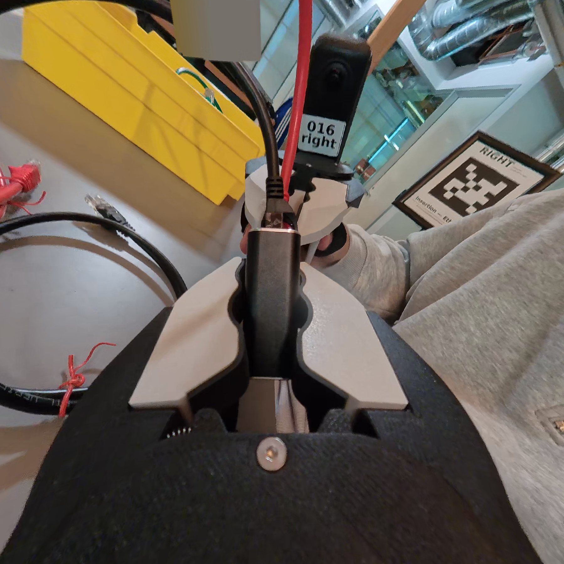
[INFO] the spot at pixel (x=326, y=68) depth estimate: 0.188 metres
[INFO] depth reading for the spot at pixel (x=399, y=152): 3.660 metres
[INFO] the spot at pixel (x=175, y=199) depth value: 0.302 metres
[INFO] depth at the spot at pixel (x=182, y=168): 0.339 metres
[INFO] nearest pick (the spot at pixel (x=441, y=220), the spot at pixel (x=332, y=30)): the spot at pixel (x=441, y=220)
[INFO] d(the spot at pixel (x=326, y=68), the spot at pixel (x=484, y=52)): 4.464 metres
